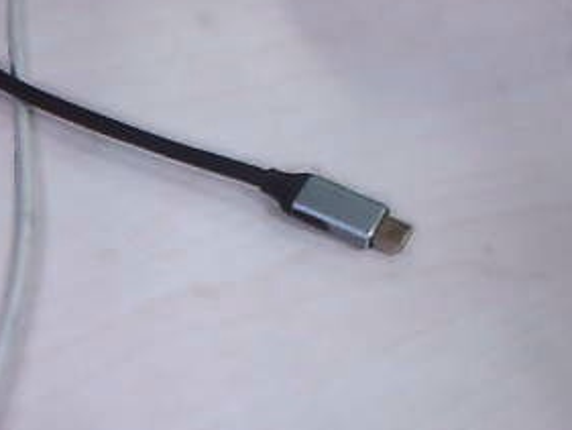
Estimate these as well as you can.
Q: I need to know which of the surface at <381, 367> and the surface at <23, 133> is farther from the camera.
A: Of the surface at <381, 367> and the surface at <23, 133>, the one farther from the camera is the surface at <23, 133>.
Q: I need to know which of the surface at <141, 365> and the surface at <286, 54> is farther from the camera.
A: Of the surface at <141, 365> and the surface at <286, 54>, the one farther from the camera is the surface at <286, 54>.
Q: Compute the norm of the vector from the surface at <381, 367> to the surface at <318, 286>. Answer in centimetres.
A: The vector from the surface at <381, 367> to the surface at <318, 286> has a length of 2.5cm.
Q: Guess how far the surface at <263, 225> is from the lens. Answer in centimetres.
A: The surface at <263, 225> lies at roughly 22.3cm from the camera.
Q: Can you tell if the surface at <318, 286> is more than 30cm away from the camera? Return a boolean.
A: false
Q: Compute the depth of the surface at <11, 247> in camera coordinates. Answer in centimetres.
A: The distance between the lens and the surface at <11, 247> is 22.7cm.
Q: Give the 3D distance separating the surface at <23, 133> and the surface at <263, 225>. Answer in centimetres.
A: The actual distance between the surface at <23, 133> and the surface at <263, 225> is close to 7.0cm.
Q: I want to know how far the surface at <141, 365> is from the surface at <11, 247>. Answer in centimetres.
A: The surface at <141, 365> and the surface at <11, 247> sit about 4.6cm from each other.
